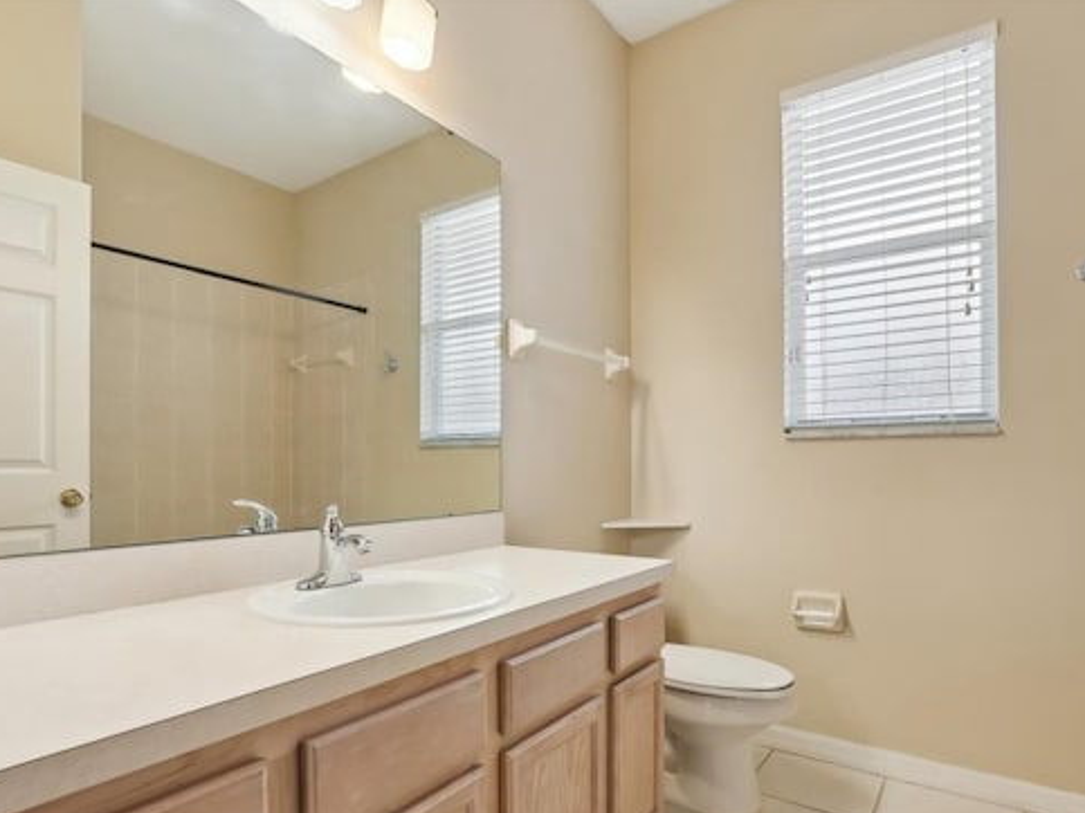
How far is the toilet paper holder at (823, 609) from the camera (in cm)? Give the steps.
Opposite edges: (790, 612), (847, 612)
Physical size ≈ 19.7 cm
Size in pixels = 847 − 790 = 57 px
Focal length ≈ 630 px
Depth = focal length × physical size ÷ size in pixels = 630 × 19.7 ÷ 57 = 217.7 cm
